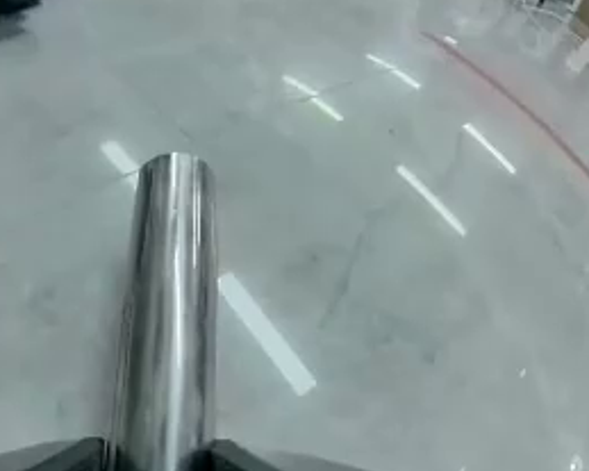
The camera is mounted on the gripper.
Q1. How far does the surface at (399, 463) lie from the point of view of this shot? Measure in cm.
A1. roughly 14.6 centimeters

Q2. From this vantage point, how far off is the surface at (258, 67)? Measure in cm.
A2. roughly 29.5 centimeters

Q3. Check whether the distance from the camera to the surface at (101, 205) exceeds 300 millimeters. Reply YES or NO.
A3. NO

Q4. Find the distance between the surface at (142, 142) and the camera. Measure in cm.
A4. roughly 20.5 centimeters

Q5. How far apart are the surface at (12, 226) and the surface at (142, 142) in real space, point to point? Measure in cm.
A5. roughly 9.9 centimeters

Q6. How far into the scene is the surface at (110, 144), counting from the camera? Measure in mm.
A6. roughly 196 millimeters

